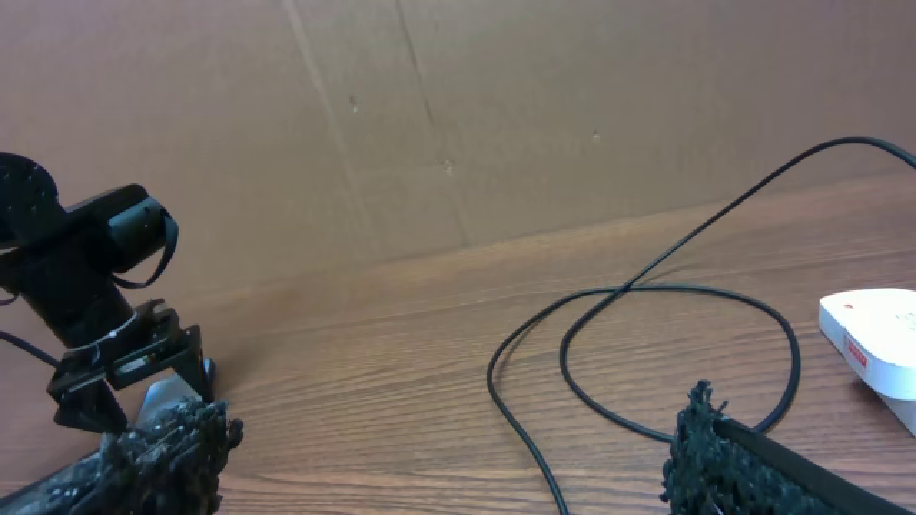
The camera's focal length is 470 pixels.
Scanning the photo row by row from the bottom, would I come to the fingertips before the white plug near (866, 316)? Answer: yes
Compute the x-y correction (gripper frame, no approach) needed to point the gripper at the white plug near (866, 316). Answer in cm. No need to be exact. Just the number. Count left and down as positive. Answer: (-26, 9)
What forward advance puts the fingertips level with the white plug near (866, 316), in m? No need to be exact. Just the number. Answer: 0.18
